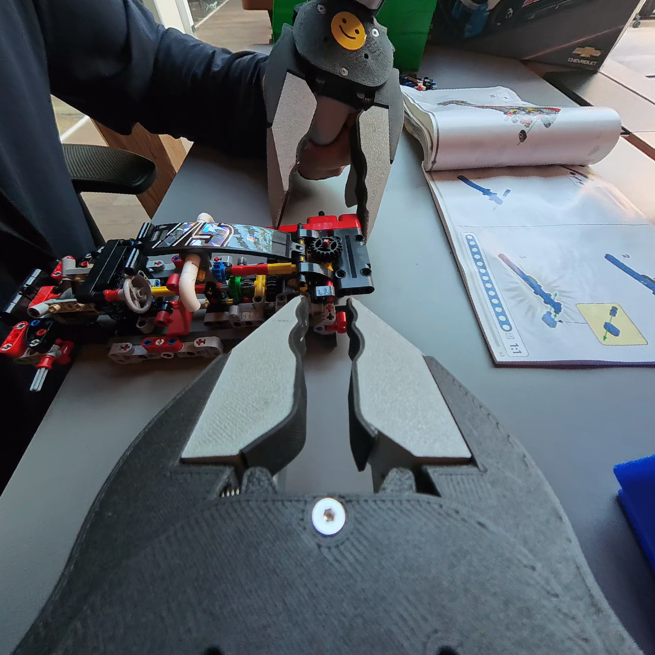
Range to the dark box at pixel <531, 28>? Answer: Around 521 millimeters.
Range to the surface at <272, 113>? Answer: Around 185 millimeters.
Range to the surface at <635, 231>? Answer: Around 255 millimeters.
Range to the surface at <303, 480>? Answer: Around 151 millimeters.
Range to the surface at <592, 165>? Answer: Around 325 millimeters.
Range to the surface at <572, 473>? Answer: Around 150 millimeters.
